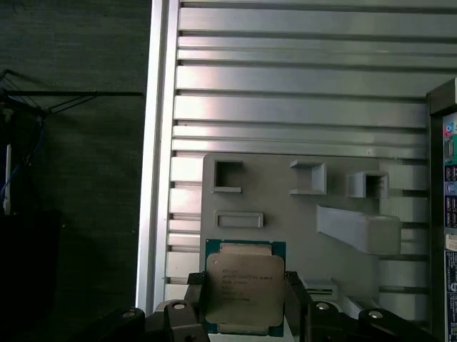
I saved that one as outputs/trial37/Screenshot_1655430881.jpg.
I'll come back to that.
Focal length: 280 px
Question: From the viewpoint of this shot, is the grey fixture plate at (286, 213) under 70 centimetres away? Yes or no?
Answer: yes

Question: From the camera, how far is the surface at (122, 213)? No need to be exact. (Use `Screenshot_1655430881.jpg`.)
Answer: approx. 120 centimetres

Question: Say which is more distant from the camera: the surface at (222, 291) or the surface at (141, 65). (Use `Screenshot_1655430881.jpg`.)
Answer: the surface at (141, 65)

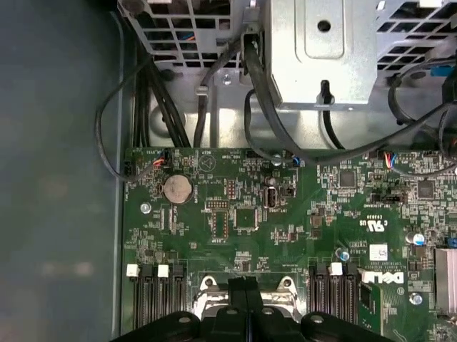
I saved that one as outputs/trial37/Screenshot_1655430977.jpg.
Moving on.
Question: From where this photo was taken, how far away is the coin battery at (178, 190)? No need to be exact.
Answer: approx. 20 centimetres

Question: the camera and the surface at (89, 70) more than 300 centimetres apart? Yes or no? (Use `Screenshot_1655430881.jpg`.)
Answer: no

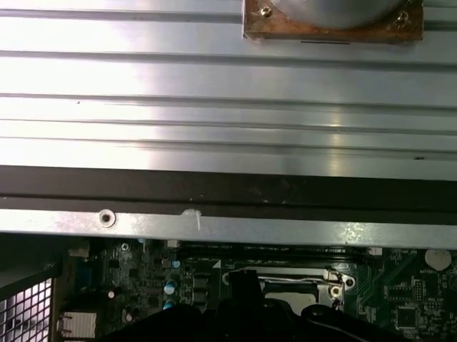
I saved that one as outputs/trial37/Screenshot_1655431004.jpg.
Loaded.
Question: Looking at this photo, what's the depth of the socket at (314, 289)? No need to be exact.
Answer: approx. 21 centimetres

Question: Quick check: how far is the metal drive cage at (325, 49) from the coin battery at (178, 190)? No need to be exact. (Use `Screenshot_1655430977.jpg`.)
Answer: approx. 13 centimetres

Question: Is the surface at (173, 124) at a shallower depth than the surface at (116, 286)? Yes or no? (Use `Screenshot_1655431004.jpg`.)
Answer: no

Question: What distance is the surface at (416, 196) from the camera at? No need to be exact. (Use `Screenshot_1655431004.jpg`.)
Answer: approx. 7 centimetres

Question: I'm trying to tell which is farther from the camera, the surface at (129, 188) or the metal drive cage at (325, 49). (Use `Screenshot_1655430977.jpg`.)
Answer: the surface at (129, 188)

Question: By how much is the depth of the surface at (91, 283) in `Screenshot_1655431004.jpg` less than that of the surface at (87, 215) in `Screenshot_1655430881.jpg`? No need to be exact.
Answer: 98 centimetres

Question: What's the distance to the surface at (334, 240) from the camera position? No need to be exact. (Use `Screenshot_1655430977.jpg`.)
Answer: approx. 20 centimetres

